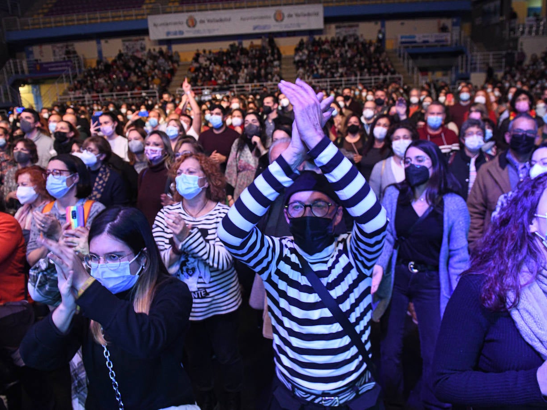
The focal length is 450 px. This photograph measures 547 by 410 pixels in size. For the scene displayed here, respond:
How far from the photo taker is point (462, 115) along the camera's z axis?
799 centimetres

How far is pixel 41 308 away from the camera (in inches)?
125

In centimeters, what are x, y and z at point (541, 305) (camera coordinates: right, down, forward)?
(85, 32, 140)

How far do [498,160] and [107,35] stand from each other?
99.3 feet

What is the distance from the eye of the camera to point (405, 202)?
300cm

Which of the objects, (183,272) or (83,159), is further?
(83,159)

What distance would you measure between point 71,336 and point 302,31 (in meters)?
28.9

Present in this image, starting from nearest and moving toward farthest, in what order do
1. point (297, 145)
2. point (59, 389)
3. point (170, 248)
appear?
point (297, 145) < point (170, 248) < point (59, 389)

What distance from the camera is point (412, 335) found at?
4.10 m

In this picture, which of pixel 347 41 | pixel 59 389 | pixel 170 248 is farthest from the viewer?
pixel 347 41

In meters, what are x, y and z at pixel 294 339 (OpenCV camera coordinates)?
(0.09, 0.55, 1.83)

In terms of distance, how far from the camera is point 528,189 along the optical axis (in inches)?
63.8

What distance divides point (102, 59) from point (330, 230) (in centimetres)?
3077

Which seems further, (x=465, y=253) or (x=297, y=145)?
(x=465, y=253)

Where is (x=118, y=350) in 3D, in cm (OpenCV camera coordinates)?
(-58, 55, 168)

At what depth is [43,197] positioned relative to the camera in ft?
11.7

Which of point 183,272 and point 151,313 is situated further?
point 183,272

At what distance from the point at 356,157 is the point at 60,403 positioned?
12.4ft

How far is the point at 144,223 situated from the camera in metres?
1.93

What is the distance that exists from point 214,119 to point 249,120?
23.6 inches

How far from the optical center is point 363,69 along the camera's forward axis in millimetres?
24044

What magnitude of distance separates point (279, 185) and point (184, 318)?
2.21 ft

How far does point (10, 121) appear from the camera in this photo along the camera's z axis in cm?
1147
